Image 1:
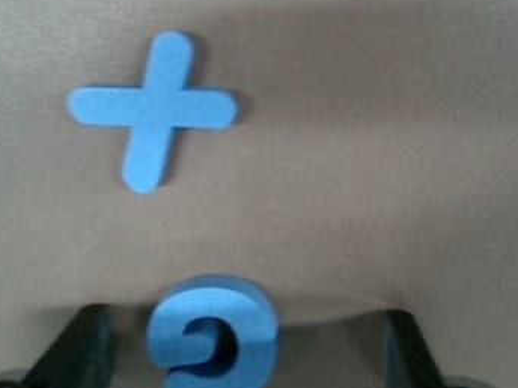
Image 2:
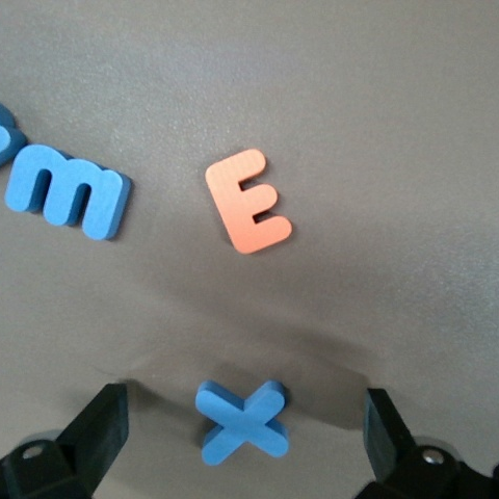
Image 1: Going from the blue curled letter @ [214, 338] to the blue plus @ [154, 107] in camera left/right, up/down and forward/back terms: 1 cm to the left, 6 cm up and 1 cm back.
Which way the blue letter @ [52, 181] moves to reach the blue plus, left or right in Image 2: right.
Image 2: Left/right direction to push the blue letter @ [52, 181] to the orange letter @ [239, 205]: right.
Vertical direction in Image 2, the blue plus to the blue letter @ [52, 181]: up.
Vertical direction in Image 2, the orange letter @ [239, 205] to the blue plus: down.
